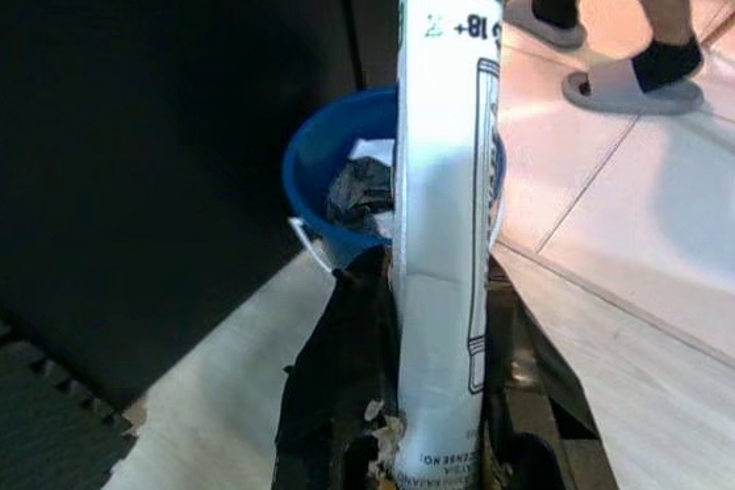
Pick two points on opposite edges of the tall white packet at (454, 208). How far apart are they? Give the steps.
Physical size ≈ 1.2 cm
Edge pixels: (396, 208), (490, 209)
Size in the image = √((490 - 396)² + (209 - 208)²) = 94 px
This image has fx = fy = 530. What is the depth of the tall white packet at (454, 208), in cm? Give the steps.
Depth = focal length × physical size / size in the image = 530 × 1.2 / 94 = 6.8 cm
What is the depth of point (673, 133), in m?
1.016
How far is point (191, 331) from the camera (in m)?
0.829
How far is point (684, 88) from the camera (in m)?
1.066
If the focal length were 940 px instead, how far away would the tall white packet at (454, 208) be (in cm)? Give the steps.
Depth = focal length × physical size / size in the image = 940 × 1.2 / 94 = 12.0 cm
